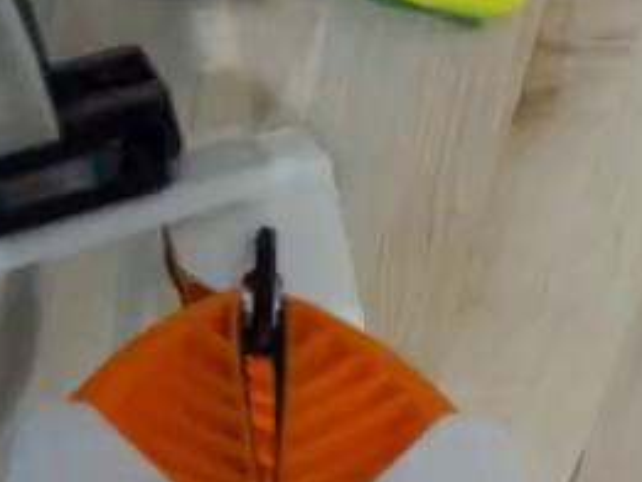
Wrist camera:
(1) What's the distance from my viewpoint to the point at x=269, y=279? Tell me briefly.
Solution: Estimated at 19.5 centimetres.
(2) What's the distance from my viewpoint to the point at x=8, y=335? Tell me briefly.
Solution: Estimated at 38.3 centimetres.
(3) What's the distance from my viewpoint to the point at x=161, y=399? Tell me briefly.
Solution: Estimated at 17.2 centimetres.
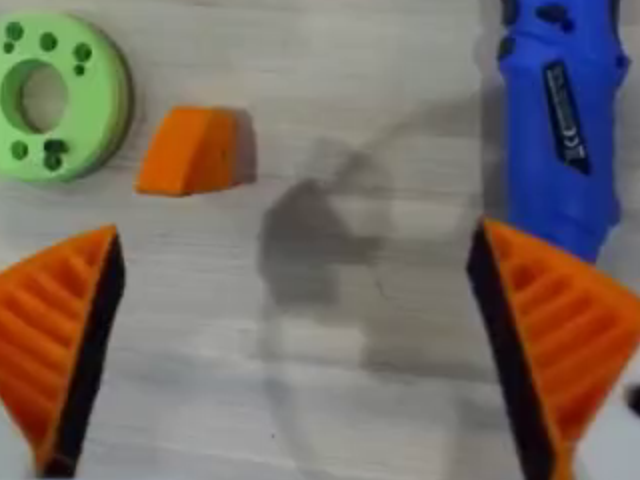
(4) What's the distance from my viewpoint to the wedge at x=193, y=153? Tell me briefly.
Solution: Estimated at 29.9 centimetres.
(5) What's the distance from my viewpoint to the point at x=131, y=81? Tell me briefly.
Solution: Estimated at 37.5 centimetres.
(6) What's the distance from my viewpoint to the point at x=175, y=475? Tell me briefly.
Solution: Estimated at 39.6 centimetres.
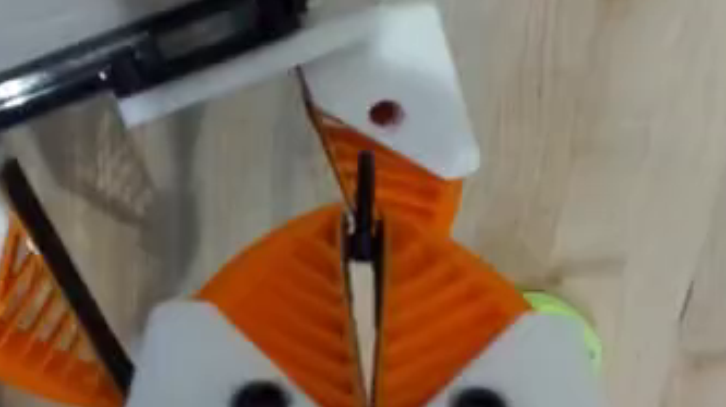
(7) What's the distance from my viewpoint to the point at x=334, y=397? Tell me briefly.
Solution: Estimated at 14.7 centimetres.
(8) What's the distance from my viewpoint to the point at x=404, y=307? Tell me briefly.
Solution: Estimated at 16.7 centimetres.
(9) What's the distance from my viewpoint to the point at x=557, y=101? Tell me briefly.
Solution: Estimated at 41.3 centimetres.
